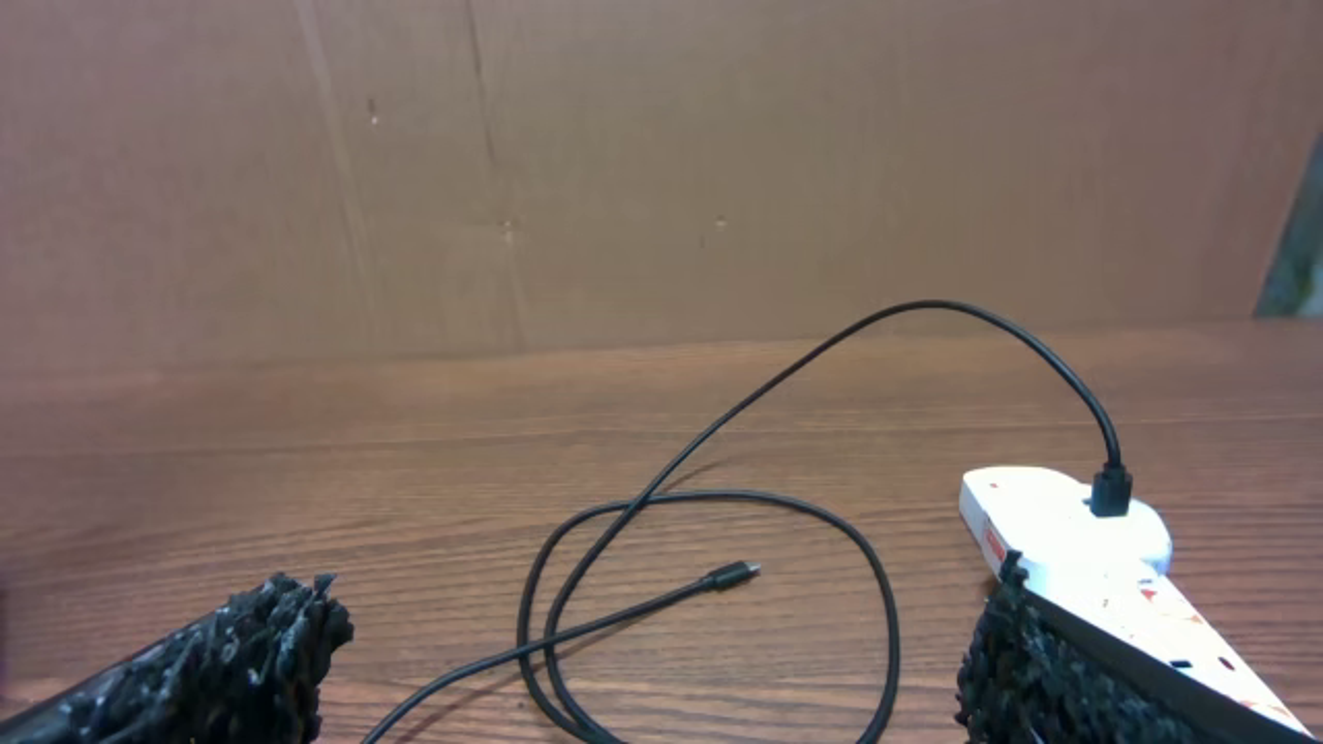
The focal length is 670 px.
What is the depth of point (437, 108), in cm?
56.9
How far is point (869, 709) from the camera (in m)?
0.280
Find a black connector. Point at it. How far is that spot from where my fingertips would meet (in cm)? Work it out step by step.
Where the fingertips would meet: pixel (654, 615), depth ≈ 9.5 cm
Black connector: pixel (1109, 503), depth ≈ 28.3 cm
Forward = object depth − fingertip depth = 28.3 − 9.5 = 18.8 cm
Right of the fingertips ≈ 19.3 cm
Down from the fingertips ≈ 2.2 cm
Distance = √(forward² + right² + down²) = √(18.8² + 19.3² + 2.2²) = 27.0 cm
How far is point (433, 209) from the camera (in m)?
0.605
